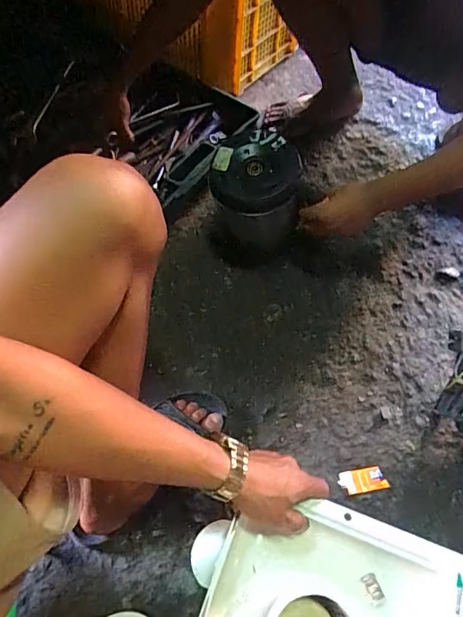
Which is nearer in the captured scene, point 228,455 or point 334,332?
point 228,455

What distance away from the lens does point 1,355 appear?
0.325 metres

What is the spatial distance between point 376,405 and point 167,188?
0.565m

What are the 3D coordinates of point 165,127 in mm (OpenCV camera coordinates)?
(-146, -404, 1020)

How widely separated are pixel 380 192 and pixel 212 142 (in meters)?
0.439

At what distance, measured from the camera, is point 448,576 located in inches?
19.66

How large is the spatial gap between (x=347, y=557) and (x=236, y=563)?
12.9 cm

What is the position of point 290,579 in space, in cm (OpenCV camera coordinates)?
(6.8, 31.2, 52.7)

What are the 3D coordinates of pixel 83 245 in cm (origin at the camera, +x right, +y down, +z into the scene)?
(-12.3, -5.2, 37.9)

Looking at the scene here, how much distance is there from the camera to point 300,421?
29.64 inches

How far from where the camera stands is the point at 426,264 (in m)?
0.931

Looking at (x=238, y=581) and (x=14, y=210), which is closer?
(x=14, y=210)

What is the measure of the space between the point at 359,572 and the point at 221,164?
60.6 cm

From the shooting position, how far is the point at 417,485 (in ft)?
2.336

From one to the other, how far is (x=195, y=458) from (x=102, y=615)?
355mm

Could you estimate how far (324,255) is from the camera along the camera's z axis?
927mm

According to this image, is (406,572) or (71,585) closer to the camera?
(406,572)

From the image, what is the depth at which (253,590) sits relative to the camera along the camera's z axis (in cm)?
52.3

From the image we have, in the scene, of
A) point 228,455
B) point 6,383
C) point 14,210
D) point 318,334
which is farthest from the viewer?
point 318,334

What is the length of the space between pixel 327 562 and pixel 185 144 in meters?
0.840

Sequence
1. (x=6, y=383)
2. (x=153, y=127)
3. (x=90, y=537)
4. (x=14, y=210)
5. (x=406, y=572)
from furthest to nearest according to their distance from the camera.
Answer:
1. (x=153, y=127)
2. (x=90, y=537)
3. (x=406, y=572)
4. (x=14, y=210)
5. (x=6, y=383)

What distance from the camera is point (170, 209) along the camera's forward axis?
0.919 metres

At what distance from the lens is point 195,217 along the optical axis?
93.4cm
